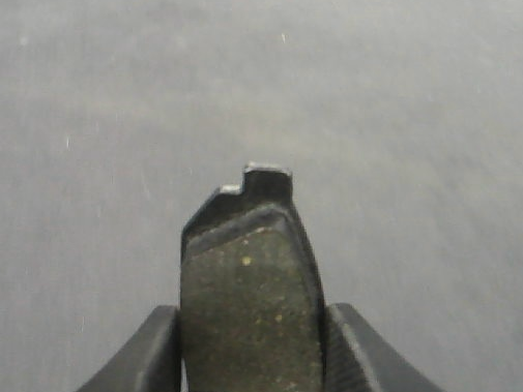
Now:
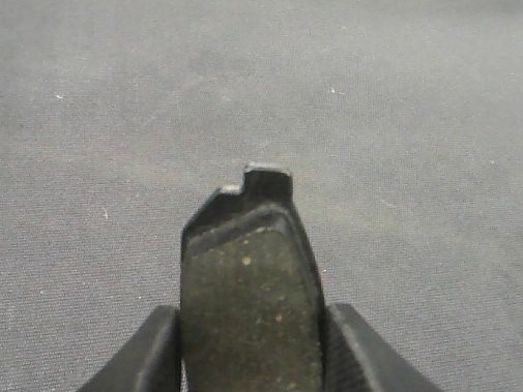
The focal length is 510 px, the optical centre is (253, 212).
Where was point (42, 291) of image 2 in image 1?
[10, 204]
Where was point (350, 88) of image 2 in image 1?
[300, 35]
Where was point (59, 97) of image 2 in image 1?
[24, 42]
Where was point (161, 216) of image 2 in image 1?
[120, 143]
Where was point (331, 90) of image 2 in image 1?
[282, 36]
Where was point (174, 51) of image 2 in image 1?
[133, 2]
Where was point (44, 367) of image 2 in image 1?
[13, 266]
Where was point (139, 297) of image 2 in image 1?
[100, 210]
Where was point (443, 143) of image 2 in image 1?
[385, 82]
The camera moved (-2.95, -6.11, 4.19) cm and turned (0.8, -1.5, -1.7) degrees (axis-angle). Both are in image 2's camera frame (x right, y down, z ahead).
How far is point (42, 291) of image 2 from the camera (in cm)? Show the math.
Match in image 1: (10, 204)
Lens distortion: small
Corrected for the turn = (10, 204) rotated by (-0.8, 1.5, 1.7) degrees = (26, 204)
Parallax in y = 204 - 291 = -87 px
Pixels from centre = 204 - 212 = -8 px
Depth = (focal length × move down - pixels from centre × move ahead) / parallax = (510 × (-6.11) - (-8) × 4.19) / (-87) = (-3116.1 - (-33.52)) / (-87) = -3082.58 / (-87) = 35.4 cm
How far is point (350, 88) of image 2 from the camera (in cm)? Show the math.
Match in image 1: (300, 35)
Lens distortion: small
Corrected for the turn = (300, 35) rotated by (-0.8, 1.5, 1.7) degrees = (318, 44)
Parallax in y = 44 - 88 = -44 px
Pixels from centre = 44 - 212 = -168 px
Depth = (focal length × move down - pixels from centre × move ahead) / parallax = (510 × (-6.11) - (-168) × 4.19) / (-44) = (-3116.1 - (-703.92)) / (-44) = -2412.18 / (-44) = 54.8 cm
